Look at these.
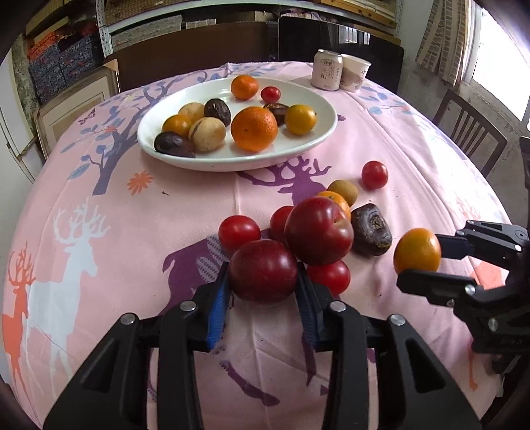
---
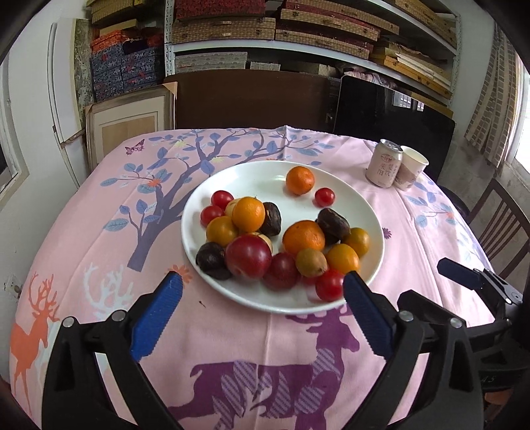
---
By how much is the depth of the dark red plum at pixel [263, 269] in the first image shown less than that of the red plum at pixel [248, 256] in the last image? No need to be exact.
7 cm
